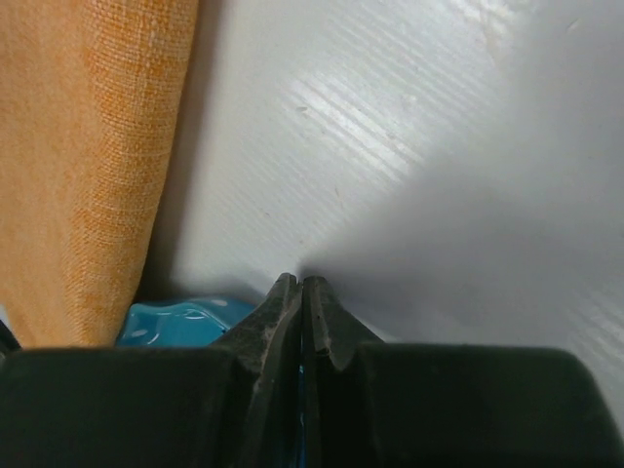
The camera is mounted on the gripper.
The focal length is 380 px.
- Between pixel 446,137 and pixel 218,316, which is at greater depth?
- Probably pixel 218,316.
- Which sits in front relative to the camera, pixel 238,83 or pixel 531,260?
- Going with pixel 531,260.
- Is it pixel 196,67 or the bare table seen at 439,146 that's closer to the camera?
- The closer one is the bare table seen at 439,146.
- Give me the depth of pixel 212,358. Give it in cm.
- Approximately 3.3 cm.
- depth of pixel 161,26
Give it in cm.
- Around 11.5 cm.
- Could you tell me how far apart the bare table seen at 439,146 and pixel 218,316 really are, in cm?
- Roughly 10.9 cm in a straight line.
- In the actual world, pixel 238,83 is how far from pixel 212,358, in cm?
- Close to 11.3 cm.
